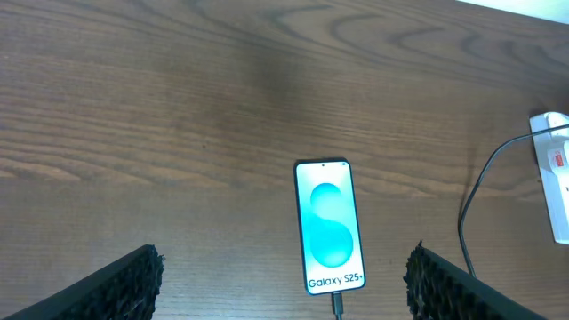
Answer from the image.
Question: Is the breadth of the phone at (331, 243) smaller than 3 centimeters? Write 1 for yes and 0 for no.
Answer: 0

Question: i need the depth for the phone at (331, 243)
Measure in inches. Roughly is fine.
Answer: 14 inches.

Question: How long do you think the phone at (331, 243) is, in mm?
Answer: 158 millimeters.

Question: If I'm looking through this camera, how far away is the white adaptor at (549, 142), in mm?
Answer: 449 millimeters.

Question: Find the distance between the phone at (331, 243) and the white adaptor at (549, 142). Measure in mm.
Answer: 395 millimeters.

